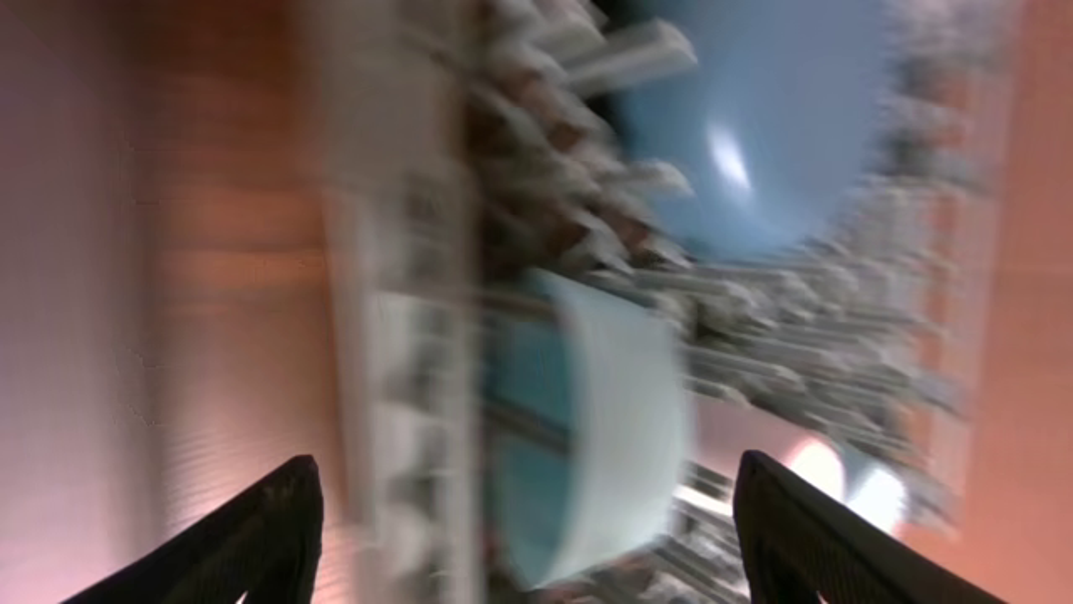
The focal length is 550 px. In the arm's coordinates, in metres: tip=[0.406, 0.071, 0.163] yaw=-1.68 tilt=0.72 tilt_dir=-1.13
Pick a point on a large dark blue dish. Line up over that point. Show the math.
Large dark blue dish: pixel (761, 119)
Where the gripper would land: (293, 352)
Gap right in the picture ≈ 0.180 m
Gap up in the picture ≈ 0.106 m
Picture right, in the arm's axes = (cos(yaw), sin(yaw)) = (cos(-1.68), sin(-1.68)) = (-0.109, -0.994)
Picture up, in the arm's axes = (-sin(yaw), cos(yaw)) = (0.994, -0.109)
Move = gap right × picture right + gap up × picture up = 0.180 × (-0.109, -0.994) + 0.106 × (0.994, -0.109) = (0.086, -0.190) m
New position = tip + move = (0.406, 0.071) + (0.086, -0.190) = (0.492, -0.119) m
Length of the move = √(0.086² + (-0.190)²) = 0.209 m
Lined up already (within 0.02 m)? 0.209 ≥ 0.02, so no
